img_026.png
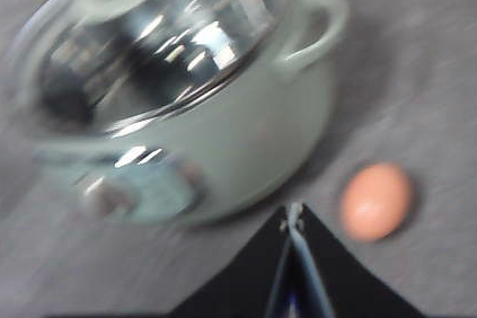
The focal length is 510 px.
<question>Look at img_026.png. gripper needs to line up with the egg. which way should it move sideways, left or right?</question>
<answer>right</answer>
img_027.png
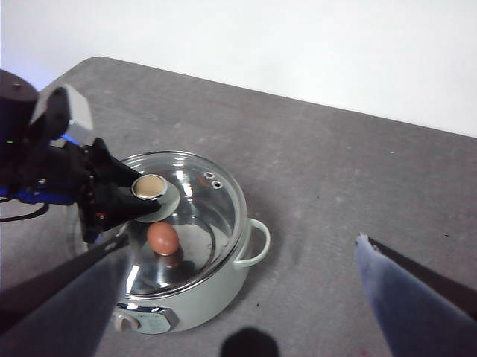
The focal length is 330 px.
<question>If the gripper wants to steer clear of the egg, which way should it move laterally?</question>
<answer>right</answer>
